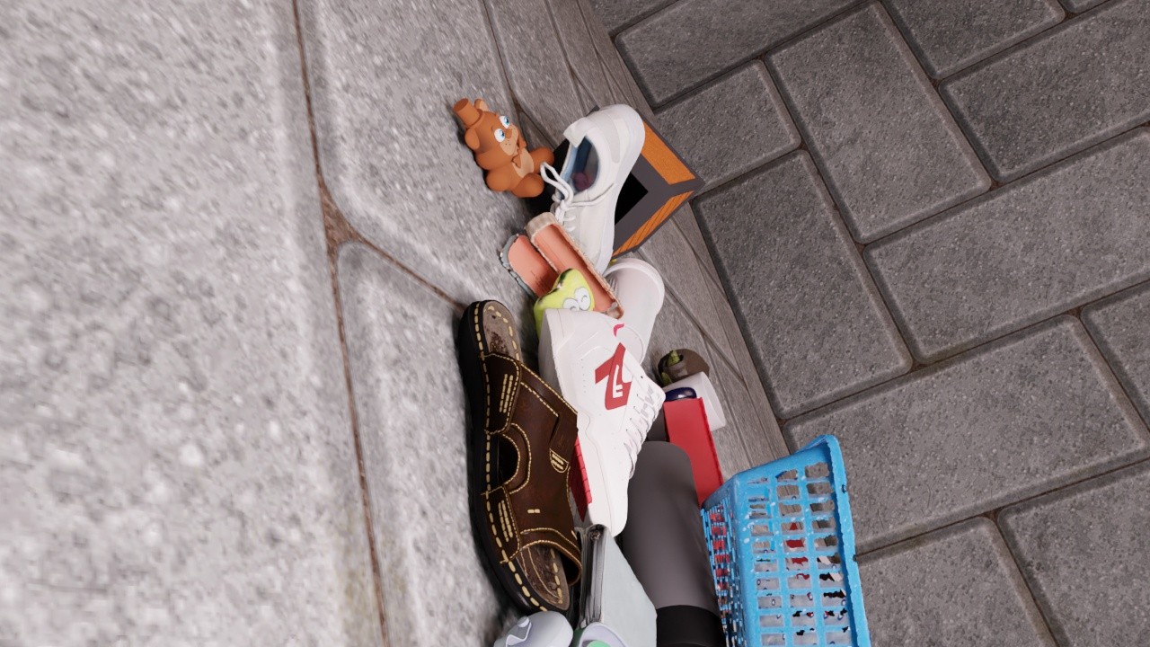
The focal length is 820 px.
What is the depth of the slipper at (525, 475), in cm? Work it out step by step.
Edge pixels: (501, 302), (529, 613)
Actual span across the line of sight ≈ 23.0 cm
Span in the image = √((529 - 501)² + (613 - 302)²) = 312 px
Depth = focal length · actual span / span in the image = 820 · 23.0 / 312 = 60.4 cm
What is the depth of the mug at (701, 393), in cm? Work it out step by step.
Edge pixels: (674, 382), (725, 426)
Actual span across the line of sight ≈ 9.0 cm
Span in the image = √((725 - 674)² + (426 - 382)²) = 67 px
Depth = focal length · actual span / span in the image = 820 · 9.0 / 67 = 110.1 cm
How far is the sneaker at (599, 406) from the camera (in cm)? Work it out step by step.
Edge pixels: (563, 308), (618, 535)
Actual span across the line of sight ≈ 20.8 cm
Span in the image = √((618 - 563)² + (535 - 308)²) = 234 px
Depth = focal length · actual span / span in the image = 820 · 20.8 / 234 = 72.9 cm
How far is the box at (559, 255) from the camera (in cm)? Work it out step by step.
Edge pixels: (538, 215), (620, 317)
Actual span across the line of sight ≈ 14.3 cm
Span in the image = √((620 - 538)² + (317 - 215)²) = 131 px
Depth = focal length · actual span / span in the image = 820 · 14.3 / 131 = 89.5 cm
